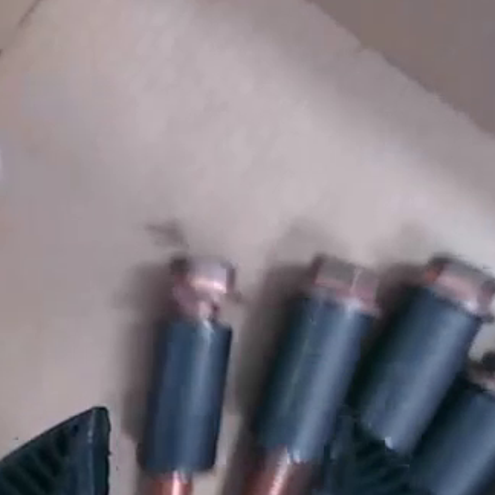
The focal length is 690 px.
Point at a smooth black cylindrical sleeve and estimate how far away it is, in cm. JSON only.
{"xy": [185, 394], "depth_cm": 16.3}
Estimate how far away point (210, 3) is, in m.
0.175
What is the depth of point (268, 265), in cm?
17.7
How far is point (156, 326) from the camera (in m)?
0.178
